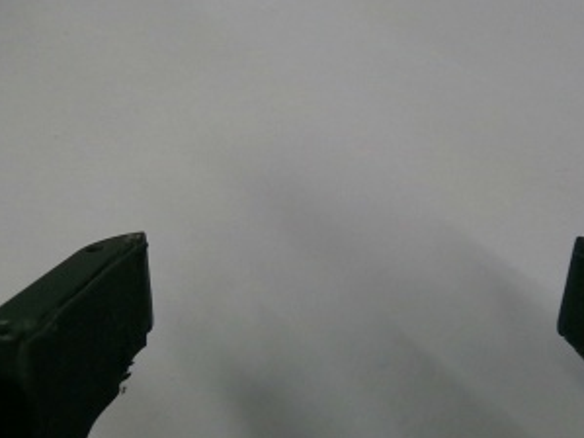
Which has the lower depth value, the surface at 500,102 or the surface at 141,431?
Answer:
the surface at 141,431
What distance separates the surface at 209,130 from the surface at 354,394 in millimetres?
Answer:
116 millimeters
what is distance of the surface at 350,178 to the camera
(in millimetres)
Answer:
159 millimeters
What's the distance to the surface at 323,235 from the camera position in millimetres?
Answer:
146 millimeters
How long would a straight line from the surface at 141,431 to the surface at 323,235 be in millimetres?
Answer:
78 millimeters
